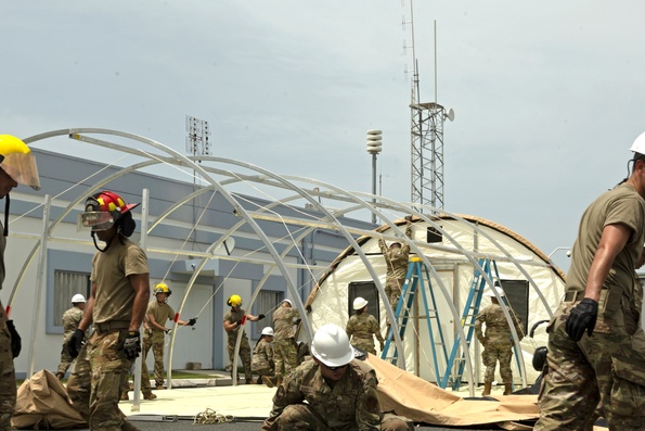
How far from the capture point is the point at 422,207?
22.2 meters

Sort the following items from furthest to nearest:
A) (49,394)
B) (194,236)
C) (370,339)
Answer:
(194,236), (370,339), (49,394)

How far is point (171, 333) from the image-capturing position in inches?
955

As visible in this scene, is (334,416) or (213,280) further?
(213,280)

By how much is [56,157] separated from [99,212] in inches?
762

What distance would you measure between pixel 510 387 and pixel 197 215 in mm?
15482

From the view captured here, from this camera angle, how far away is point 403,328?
2148cm

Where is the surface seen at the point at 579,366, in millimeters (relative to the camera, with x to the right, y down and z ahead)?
(1317, 772, 5313)

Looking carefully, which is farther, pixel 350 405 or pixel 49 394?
pixel 49 394

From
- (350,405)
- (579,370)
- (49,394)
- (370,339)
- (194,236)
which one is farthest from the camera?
(194,236)

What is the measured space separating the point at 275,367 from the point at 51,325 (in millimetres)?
8630

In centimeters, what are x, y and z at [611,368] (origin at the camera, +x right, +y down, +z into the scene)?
(144, 76, 517)

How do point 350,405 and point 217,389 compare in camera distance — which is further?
point 217,389

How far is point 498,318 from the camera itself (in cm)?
1928

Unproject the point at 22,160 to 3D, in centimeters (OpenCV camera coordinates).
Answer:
(-189, -35, 662)

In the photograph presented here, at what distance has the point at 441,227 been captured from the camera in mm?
23482

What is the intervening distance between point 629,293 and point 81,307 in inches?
558

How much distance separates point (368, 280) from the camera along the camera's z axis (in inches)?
952

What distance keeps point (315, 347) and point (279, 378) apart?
530 inches

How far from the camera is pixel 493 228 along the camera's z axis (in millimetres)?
23203

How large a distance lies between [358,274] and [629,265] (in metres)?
19.0

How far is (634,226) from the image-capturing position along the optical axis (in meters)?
5.21

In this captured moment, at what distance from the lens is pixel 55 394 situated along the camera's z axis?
40.5 ft
